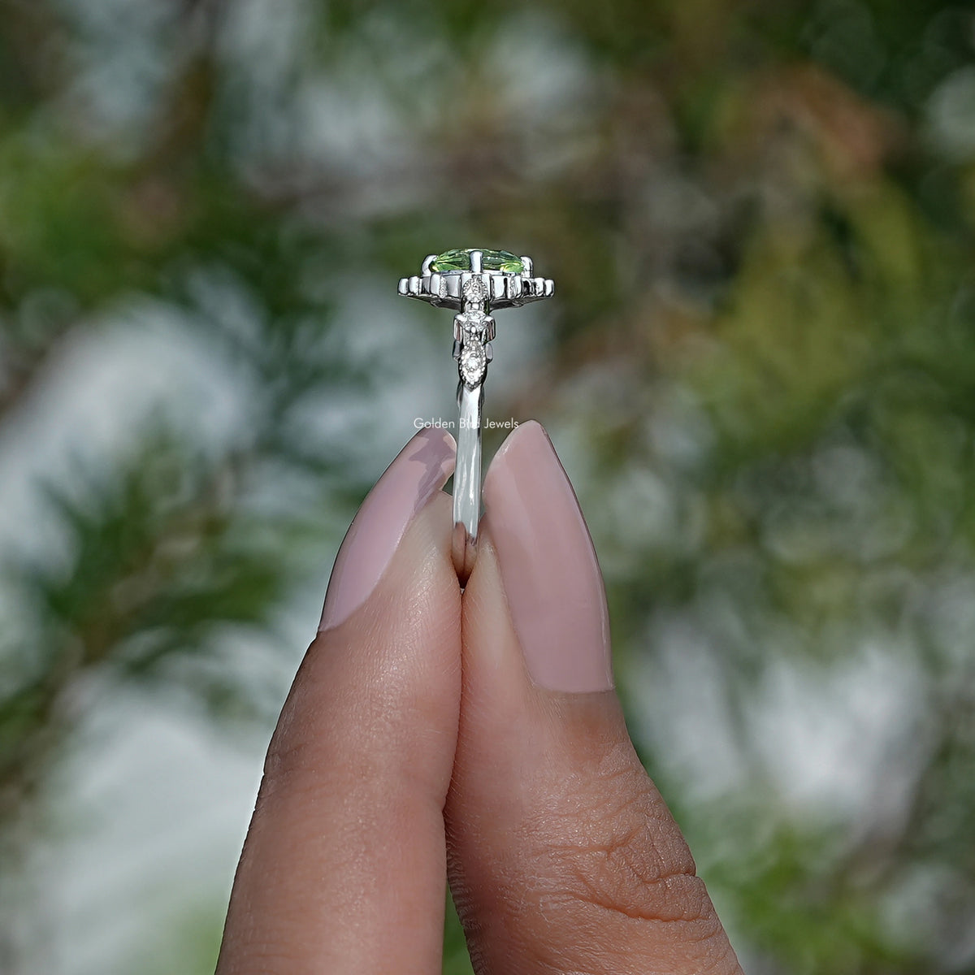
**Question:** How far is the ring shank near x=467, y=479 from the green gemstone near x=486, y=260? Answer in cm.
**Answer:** The distance is about 1.8 centimeters.

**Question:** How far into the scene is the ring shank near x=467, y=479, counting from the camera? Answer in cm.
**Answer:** The ring shank near x=467, y=479 sits about 12.2 centimeters away.

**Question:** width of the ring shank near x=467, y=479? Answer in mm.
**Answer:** My estimate is 2 millimeters.

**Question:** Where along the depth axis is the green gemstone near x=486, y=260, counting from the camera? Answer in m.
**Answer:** Around 0.128 meters.

